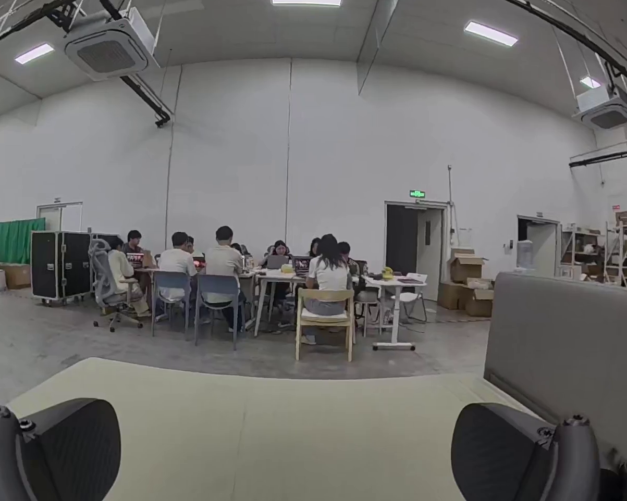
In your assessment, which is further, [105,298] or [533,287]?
[105,298]

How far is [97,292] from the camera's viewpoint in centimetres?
300.3

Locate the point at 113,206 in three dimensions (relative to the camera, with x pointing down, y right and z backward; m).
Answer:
(-1.062, -4.569, -5.748)

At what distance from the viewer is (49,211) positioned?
558.9cm

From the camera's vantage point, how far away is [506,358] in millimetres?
1092

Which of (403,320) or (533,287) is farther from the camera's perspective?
(403,320)

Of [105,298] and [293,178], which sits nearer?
[105,298]

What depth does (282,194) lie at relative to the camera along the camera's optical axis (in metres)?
6.02

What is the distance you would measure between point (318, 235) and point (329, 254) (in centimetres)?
313.4

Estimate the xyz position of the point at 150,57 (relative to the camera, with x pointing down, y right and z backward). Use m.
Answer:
(-2.354, -1.885, -2.710)

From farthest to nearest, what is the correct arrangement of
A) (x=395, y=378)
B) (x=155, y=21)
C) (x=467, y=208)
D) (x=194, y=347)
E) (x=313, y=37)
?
(x=467, y=208)
(x=313, y=37)
(x=155, y=21)
(x=194, y=347)
(x=395, y=378)

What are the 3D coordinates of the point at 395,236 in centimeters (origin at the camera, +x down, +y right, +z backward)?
(-33.6, 196.0, -694.8)

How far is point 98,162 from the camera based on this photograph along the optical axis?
5694 mm

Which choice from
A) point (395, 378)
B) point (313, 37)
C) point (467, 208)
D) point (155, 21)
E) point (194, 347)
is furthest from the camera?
point (467, 208)

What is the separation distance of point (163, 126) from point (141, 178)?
1.32m

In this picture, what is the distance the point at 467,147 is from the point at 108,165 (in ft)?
28.18

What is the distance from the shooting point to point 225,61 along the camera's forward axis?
233.16 inches

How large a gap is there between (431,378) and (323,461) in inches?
30.89

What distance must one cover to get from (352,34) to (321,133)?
7.637 feet

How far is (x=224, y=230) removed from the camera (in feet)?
10.79

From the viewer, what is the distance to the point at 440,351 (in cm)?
308.2

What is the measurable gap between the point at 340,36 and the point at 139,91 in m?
4.16

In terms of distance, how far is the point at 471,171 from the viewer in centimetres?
637.4
